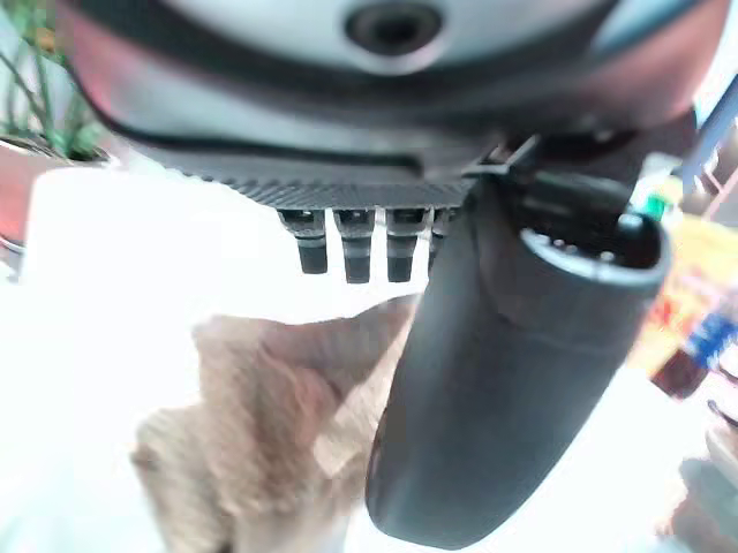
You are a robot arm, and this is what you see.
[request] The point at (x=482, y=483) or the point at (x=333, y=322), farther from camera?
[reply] The point at (x=333, y=322)
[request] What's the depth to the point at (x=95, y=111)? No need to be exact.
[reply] Roughly 2 inches
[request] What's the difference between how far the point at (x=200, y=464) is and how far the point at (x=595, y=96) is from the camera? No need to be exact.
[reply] Roughly 3 inches
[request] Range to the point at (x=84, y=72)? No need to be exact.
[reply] Roughly 2 inches
